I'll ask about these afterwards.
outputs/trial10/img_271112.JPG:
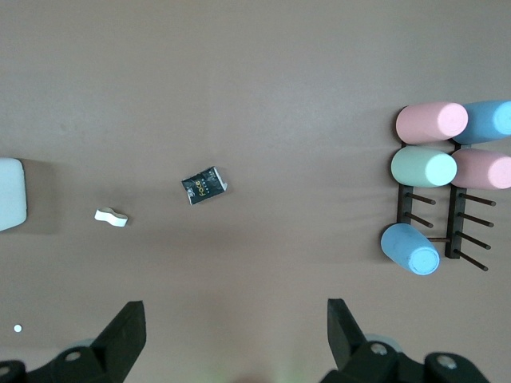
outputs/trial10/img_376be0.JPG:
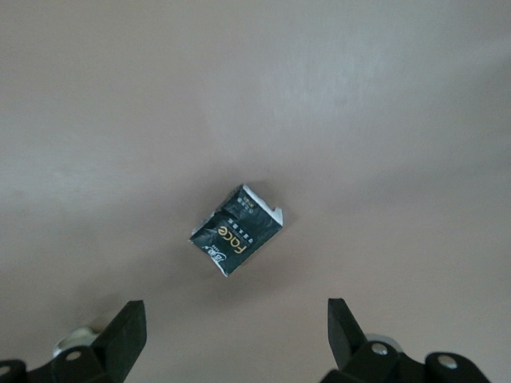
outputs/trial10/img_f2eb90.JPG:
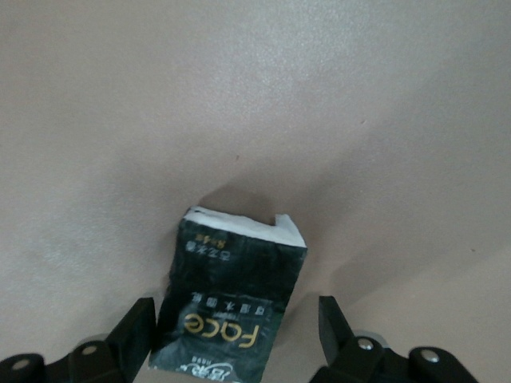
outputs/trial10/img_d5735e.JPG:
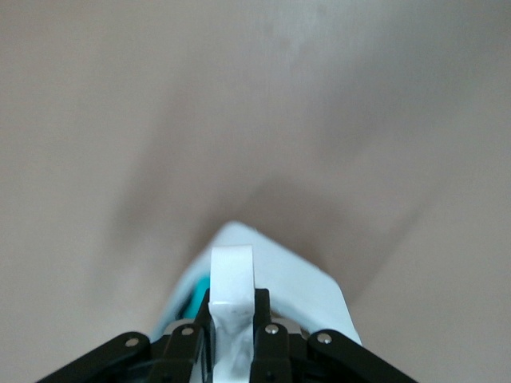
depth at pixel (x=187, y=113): 30.3 centimetres
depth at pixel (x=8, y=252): 35.1 centimetres
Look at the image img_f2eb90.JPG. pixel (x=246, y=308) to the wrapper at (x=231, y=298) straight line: 0.7 centimetres
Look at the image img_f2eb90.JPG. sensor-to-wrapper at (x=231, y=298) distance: 12.8 centimetres
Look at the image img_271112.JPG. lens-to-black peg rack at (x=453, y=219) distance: 63.8 centimetres
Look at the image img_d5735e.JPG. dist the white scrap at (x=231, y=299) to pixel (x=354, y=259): 22.6 centimetres
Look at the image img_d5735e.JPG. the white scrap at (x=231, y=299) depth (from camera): 12.7 centimetres
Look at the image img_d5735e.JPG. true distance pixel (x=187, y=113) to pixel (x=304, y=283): 19.5 centimetres
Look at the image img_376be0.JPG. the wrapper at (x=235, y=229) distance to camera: 28.2 centimetres
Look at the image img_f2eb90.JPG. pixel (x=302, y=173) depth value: 14.0 centimetres
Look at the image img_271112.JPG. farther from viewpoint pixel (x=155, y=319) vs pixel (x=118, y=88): pixel (x=155, y=319)
